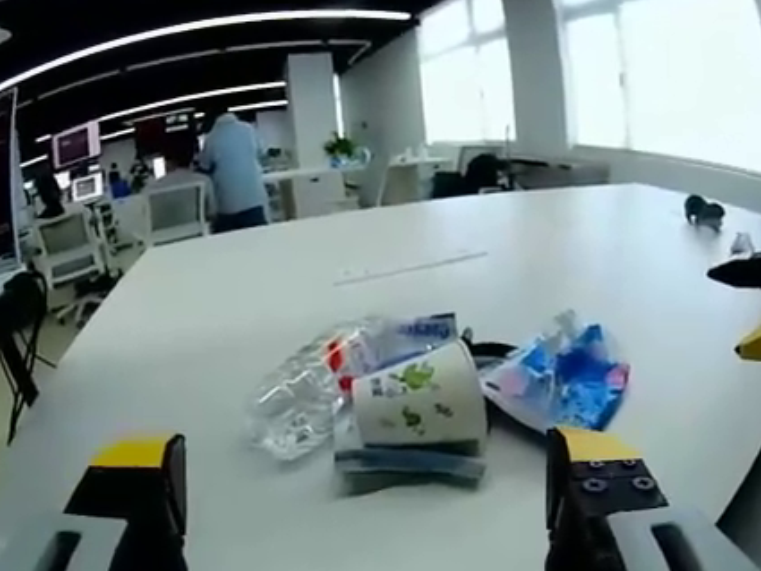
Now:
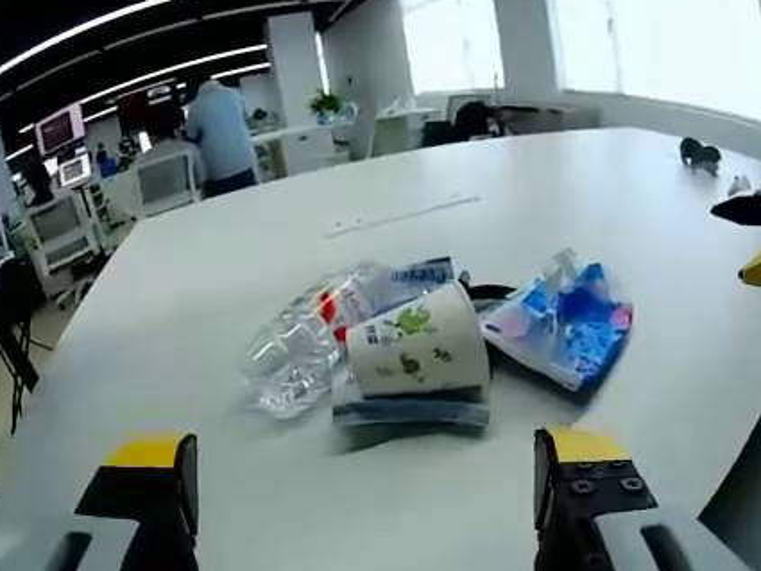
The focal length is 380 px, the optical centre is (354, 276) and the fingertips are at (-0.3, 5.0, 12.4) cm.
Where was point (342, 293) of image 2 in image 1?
[349, 344]
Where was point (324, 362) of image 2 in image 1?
[328, 409]
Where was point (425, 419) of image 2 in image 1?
[423, 470]
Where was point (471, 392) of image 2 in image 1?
[469, 446]
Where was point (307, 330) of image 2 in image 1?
[313, 377]
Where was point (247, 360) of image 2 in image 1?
[253, 402]
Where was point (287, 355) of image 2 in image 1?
[292, 399]
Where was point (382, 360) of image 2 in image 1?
[385, 412]
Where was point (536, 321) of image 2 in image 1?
[534, 381]
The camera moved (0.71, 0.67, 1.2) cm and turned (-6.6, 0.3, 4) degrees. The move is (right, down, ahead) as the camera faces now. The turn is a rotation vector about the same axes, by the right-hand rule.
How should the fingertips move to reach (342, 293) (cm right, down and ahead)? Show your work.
Same point in image 1: (349, 344)
Lens distortion: small
Without the rotation = (349, 344) rotated by (6.6, -0.3, -4) degrees = (350, 300)
Disparity in x = 350 - 342 = 8 px, too small to triangulate
Depth ≈ 30.6 cm
Right of the camera = (x - centre x) · depth / focal length = (342 - 354) · 30.6 / 380 = -1.0 cm
Down from the camera = (y - centre y) · depth / focal length = (293 - 276) · 30.6 / 380 = 1.4 cm
From the fingertips = (right, down, depth) - fingertips = (-1.0, 1.4, 30.6) - (-0.3, 5.0, 12.4) = (-0.7, -3.6, 18.2) cm
Between the fingers? no
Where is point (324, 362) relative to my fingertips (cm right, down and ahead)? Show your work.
Same point in image 1: (328, 409)
Lens distortion: small
Without the rotation = (328, 409) rotated by (6.6, -0.3, -4) degrees = (334, 363)
Disparity in x = 334 - 324 = 10 px
Pixels from centre = 334 - 354 = -20 px
Depth = (focal length · move right - pixels from centre · move ahead) / disparity = (380 · 0.71 - (-20) · 1.2) / 10 = (269.8 - (-24)) / 10 = 293.8 / 10 = 29.4 cm
Right of the camera = (x - centre x) · depth / focal length = (324 - 354) · 29.4 / 380 = -2.3 cm
Down from the camera = (y - centre y) · depth / focal length = (362 - 276) · 29.4 / 380 = 6.7 cm
From the fingertips = (right, down, depth) - fingertips = (-2.3, 6.7, 29.4) - (-0.3, 5.0, 12.4) = (-2.0, 1.7, 17.0) cm
Between the fingers? no
